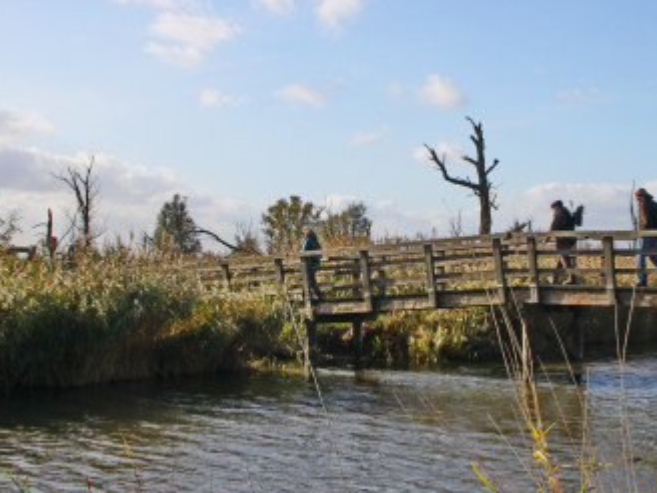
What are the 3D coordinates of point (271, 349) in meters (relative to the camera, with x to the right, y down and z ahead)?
(-1.15, 2.12, 21.35)

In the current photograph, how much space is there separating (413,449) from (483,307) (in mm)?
9968

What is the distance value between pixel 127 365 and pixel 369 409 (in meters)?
5.48

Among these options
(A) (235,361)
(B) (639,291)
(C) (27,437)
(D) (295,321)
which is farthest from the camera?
(A) (235,361)

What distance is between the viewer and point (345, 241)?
96.9 feet

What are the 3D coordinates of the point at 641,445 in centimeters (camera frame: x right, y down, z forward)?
(371, 237, 1195)

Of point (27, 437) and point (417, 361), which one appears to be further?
point (417, 361)

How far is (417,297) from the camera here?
20405mm

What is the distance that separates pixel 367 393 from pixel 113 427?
482 centimetres

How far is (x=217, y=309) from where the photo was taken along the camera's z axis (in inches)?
810

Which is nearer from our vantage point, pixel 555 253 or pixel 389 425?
pixel 389 425

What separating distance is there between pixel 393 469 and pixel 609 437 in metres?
3.43

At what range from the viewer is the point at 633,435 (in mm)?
12790

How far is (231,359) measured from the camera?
20.4m

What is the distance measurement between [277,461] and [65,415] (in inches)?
178

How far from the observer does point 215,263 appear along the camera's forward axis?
84.5ft

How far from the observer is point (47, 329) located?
1730 cm

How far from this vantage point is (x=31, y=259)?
19.4m

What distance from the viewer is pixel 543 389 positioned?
1722 centimetres

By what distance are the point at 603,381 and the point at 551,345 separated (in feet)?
15.9

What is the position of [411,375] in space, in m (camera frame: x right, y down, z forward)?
(1.60, 2.48, 19.73)

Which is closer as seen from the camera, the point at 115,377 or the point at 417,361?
the point at 115,377

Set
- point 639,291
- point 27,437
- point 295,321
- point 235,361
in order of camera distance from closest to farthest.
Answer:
1. point 295,321
2. point 27,437
3. point 639,291
4. point 235,361
